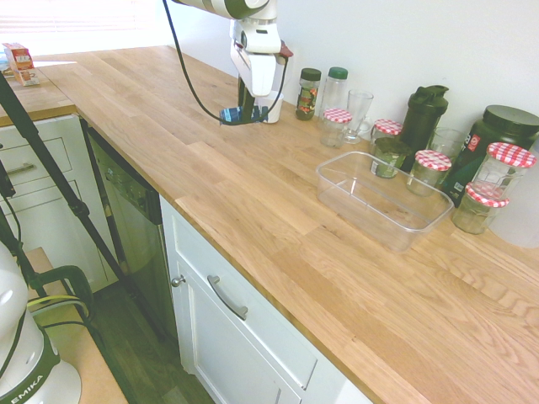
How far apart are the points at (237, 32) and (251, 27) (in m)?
0.031
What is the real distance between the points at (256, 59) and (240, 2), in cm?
10.1
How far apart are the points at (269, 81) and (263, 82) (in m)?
0.012
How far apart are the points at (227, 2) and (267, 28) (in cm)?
11.8
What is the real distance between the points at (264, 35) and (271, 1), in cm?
6.0
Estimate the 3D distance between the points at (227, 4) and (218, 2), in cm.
1.5
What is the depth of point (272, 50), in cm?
58.6
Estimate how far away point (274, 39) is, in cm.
58.3
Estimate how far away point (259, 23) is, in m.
0.589
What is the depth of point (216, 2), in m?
0.501
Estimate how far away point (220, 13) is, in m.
0.528
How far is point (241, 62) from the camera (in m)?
0.669
